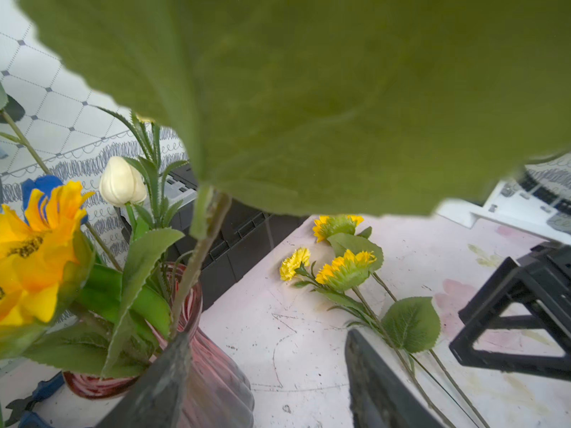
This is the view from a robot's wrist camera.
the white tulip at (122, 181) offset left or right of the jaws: Left 13 centimetres
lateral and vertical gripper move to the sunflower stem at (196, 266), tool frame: Left 3 centimetres / up 3 centimetres
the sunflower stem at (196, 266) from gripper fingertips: 4 centimetres
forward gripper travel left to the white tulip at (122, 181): 13 centimetres
